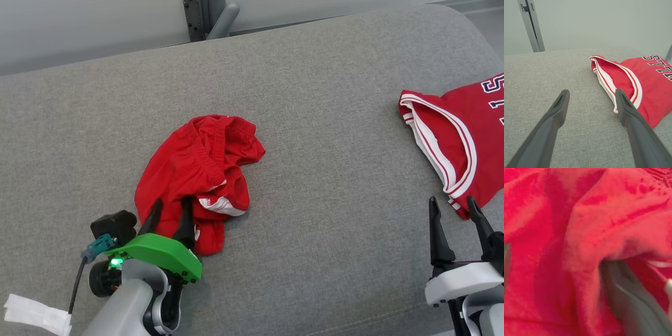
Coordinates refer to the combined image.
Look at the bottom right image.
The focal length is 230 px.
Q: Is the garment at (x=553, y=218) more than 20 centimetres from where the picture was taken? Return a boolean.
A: false
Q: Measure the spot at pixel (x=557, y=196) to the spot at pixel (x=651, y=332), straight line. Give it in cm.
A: about 8 centimetres
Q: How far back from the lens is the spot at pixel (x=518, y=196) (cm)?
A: about 12 centimetres
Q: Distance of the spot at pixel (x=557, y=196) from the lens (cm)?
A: about 12 centimetres
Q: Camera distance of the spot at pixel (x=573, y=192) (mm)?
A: about 118 millimetres
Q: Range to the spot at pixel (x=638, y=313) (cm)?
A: about 8 centimetres
